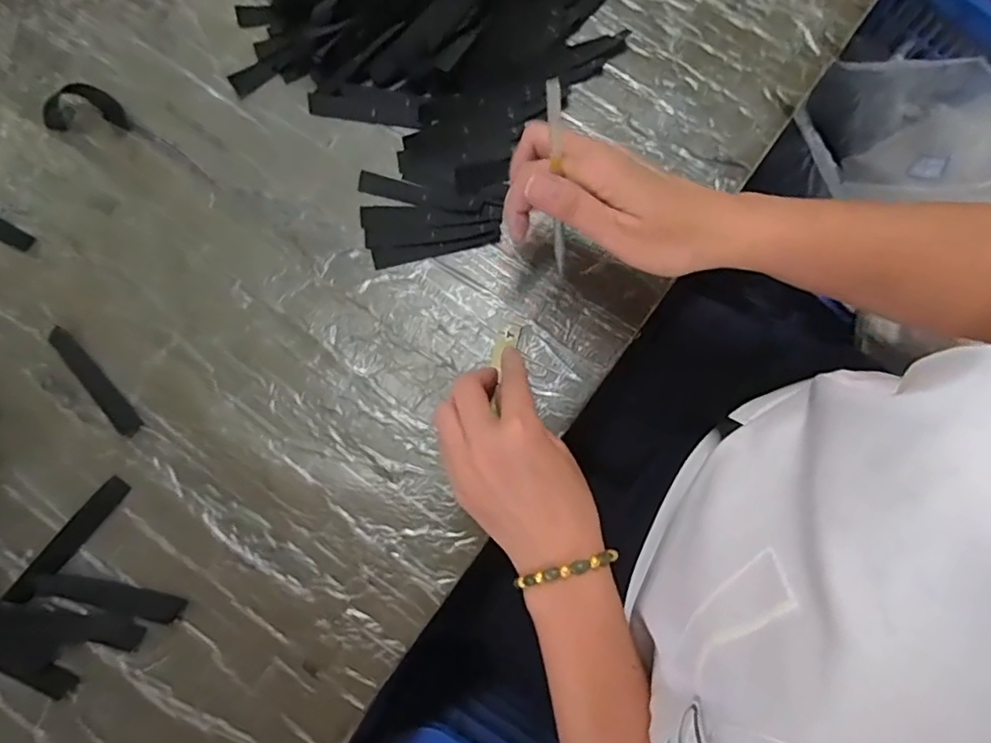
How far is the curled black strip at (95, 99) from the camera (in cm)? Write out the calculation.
Edge pixels: (42, 116), (127, 115)
Real size ≈ 6.3 cm
Size in the image = sqrt((127 - 42)^2 + (116 - 115)^2) = 85 px
Focal length ≈ 570 px
Depth = focal length * real size / size in the image = 570 * 6.3 / 85 = 42.2 cm
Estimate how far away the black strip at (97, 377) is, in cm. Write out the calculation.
Edge pixels: (53, 327), (136, 432)
Real size ≈ 9.0 cm
Size in the image = sqrt((136 - 53)^2 + (432 - 327)^2) = 134 px
Depth = focal length * real size / size in the image = 570 * 9.0 / 134 = 38.3 cm
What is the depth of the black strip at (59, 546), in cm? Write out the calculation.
Edge pixels: (122, 480), (13, 602)
Real size ≈ 10.5 cm
Size in the image = sqrt((122 - 13)^2 + (602 - 480)^2) = 164 px
Depth = focal length * real size / size in the image = 570 * 10.5 / 164 = 36.5 cm
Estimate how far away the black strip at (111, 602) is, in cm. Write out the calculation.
Edge pixels: (35, 579), (182, 612)
Real size ≈ 9.4 cm
Size in the image = sqrt((182 - 35)^2 + (612 - 579)^2) = 151 px
Depth = focal length * real size / size in the image = 570 * 9.4 / 151 = 35.5 cm
